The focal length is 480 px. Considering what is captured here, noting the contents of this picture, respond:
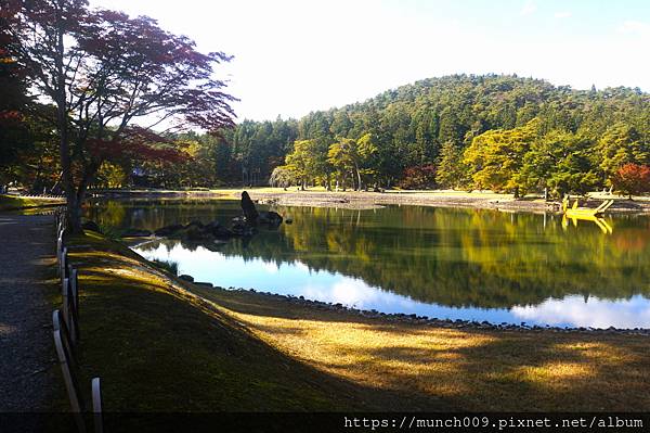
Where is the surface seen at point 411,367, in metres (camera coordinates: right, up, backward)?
(1.33, -2.33, -7.44)

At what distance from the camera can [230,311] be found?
10555mm

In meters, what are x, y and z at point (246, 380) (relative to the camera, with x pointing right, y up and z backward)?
(-0.77, -1.61, -4.75)

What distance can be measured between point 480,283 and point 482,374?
410 inches

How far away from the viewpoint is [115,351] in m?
4.75

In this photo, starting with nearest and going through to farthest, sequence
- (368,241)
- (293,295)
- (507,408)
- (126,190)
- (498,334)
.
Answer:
(507,408)
(498,334)
(293,295)
(368,241)
(126,190)

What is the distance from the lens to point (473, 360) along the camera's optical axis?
7793 millimetres

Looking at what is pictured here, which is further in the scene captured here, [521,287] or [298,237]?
[298,237]

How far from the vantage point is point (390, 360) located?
25.5 ft

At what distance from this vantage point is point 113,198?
63.2 meters

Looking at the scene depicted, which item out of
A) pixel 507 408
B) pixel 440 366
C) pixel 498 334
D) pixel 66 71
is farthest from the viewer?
pixel 66 71

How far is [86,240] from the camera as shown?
40.4ft

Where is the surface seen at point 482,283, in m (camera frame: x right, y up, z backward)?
(5.56, -2.37, -16.97)

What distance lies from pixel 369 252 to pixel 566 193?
3628cm

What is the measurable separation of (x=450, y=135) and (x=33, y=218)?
223ft

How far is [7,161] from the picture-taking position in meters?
18.7

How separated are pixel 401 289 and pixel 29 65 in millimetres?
12636

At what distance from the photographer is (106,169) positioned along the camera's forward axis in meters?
45.3

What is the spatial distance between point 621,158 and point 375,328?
2074 inches

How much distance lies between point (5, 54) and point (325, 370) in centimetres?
1125

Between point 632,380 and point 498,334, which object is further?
point 498,334

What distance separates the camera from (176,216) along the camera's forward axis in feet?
139

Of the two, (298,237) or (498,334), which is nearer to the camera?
(498,334)
